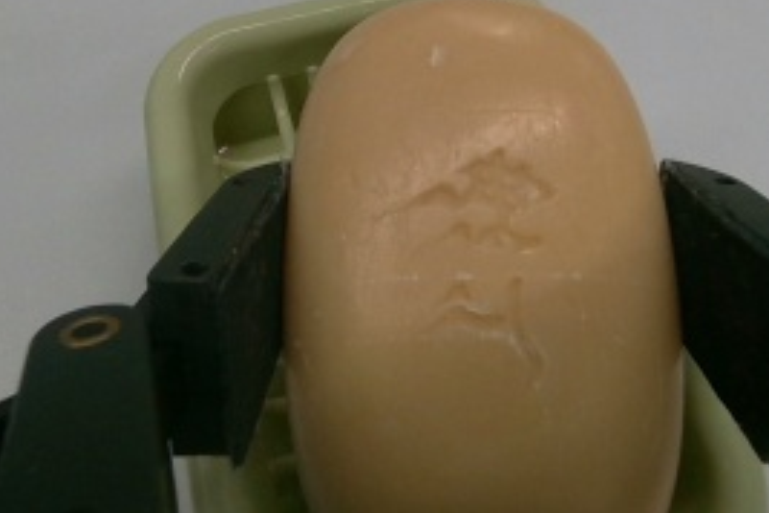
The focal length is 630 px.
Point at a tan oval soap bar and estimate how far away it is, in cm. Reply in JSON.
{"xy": [482, 321], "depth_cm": 7.4}
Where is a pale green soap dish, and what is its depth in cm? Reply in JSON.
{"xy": [231, 76], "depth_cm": 13.1}
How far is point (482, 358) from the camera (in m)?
0.073
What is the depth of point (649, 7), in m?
0.172
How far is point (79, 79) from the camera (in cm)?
16.1
